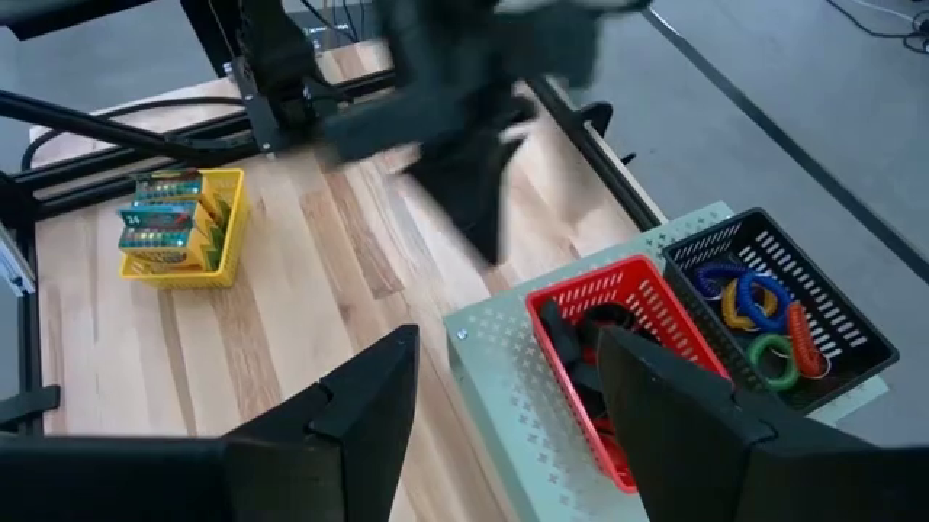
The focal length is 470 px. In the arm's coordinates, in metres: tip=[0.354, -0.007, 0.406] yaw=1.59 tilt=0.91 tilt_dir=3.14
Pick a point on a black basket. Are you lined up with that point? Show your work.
Black basket: at (746, 239)
Where the gripper would land if it went straight down: (466, 503)
Gap right in the picture ≈ 0.255 m
Gap up in the picture ≈ 0.204 m
Picture right, in the arm's axes = (cos(yaw), sin(yaw)) = (cos(1.59), sin(1.59)) = (-0.019, 1.000)
Picture up, in the arm's axes = (-sin(yaw), cos(yaw)) = (-1.000, -0.019)
Move = gap right × picture right + gap up × picture up = 0.255 × (-0.019, 1.000) + 0.204 × (-1.000, -0.019) = (-0.209, 0.251) m
Target = tip + move = (0.354, -0.007) + (-0.209, 0.251) = (0.145, 0.244) m
Distance to move = √((-0.209)² + 0.251²) = 0.327 m
Lined up (within 0.02 m)? 0.327 ≥ 0.02, so no
